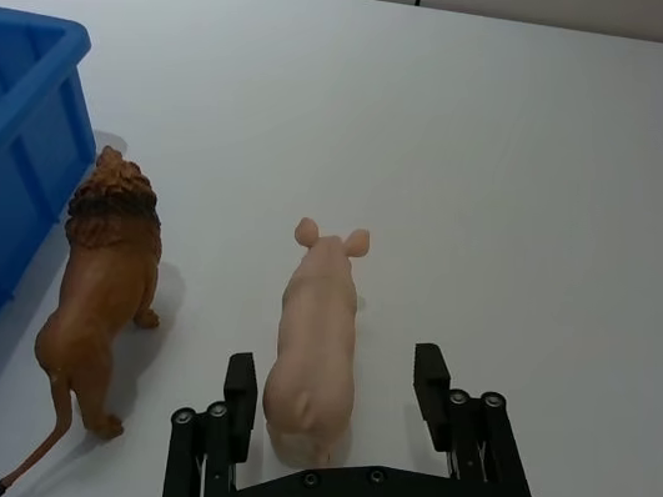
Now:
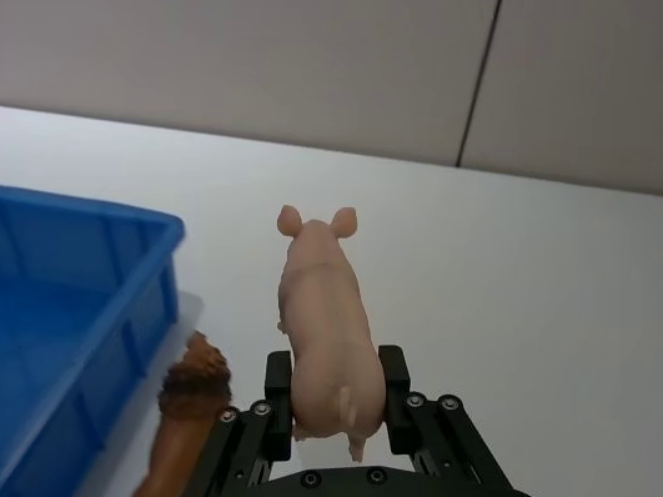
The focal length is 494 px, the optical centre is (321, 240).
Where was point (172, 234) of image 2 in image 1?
[72, 40]
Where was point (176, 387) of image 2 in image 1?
[84, 209]
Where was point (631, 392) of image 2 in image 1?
[597, 225]
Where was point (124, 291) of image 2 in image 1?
[9, 102]
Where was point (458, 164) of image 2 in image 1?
[419, 2]
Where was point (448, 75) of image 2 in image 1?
out of view
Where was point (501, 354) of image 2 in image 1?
[465, 191]
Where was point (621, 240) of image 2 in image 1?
[588, 82]
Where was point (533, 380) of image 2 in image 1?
[499, 215]
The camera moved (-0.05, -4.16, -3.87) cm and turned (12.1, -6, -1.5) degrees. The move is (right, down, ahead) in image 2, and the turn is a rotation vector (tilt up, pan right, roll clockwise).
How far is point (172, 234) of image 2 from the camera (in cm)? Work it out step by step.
Match in image 1: (72, 40)
Lens distortion: small
Without the rotation = (72, 40) rotated by (-12.1, 6, 1.5) degrees = (150, 154)
Shift in y = 154 - 234 = -80 px
Pixels from centre = 154 - 240 = -86 px
Depth = (focal length · move down - pixels from centre · move ahead) / shift = (494 · (-4.16) - (-86) · (-3.87)) / (-80) = (-2055.04 - 332.82) / (-80) = -2387.86 / (-80) = 29.8 cm
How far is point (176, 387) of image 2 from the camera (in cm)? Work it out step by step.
Match in image 1: (84, 209)
Lens distortion: small
Without the rotation = (84, 209) rotated by (-12.1, 6, 1.5) degrees = (143, 308)
Shift in y = 308 - 387 = -79 px
Pixels from centre = 308 - 240 = 68 px
Depth = (focal length · move down - pixels from centre · move ahead) / shift = (494 · (-4.16) - 68 · (-3.87)) / (-79) = (-2055.04 - (-263.16)) / (-79) = -1791.88 / (-79) = 22.7 cm
